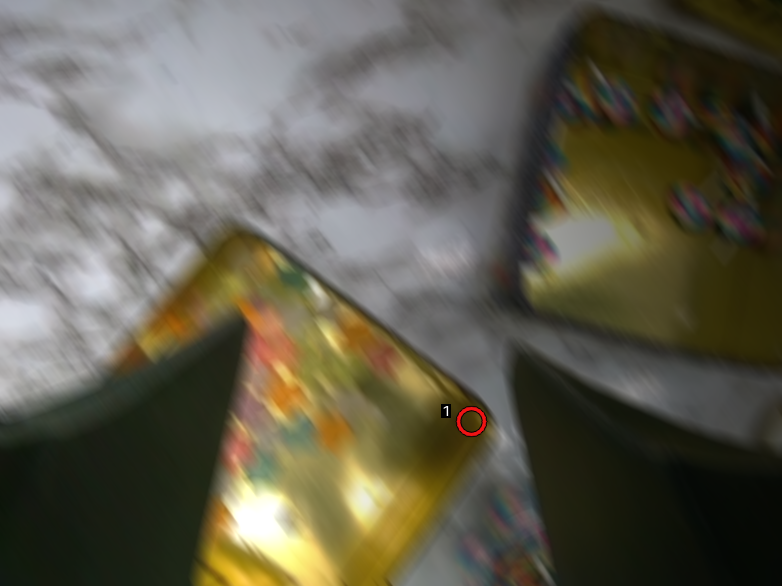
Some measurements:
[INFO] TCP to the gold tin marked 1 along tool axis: 0.04 metres
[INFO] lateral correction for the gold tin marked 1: 0.05 metres to the right
